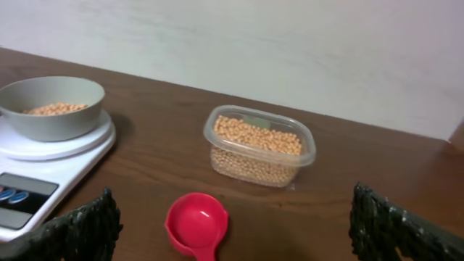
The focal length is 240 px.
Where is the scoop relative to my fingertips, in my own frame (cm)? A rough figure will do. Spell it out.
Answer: Left by four centimetres; down by fourteen centimetres; forward by thirteen centimetres.
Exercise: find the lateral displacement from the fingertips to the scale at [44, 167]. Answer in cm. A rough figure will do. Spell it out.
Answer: Left by twenty-two centimetres.
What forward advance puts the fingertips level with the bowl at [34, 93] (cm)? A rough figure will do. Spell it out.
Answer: Twenty-five centimetres.
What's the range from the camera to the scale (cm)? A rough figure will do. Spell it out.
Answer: Twenty-eight centimetres.
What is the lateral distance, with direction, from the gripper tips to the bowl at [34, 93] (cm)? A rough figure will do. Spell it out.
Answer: Left by twenty-eight centimetres.
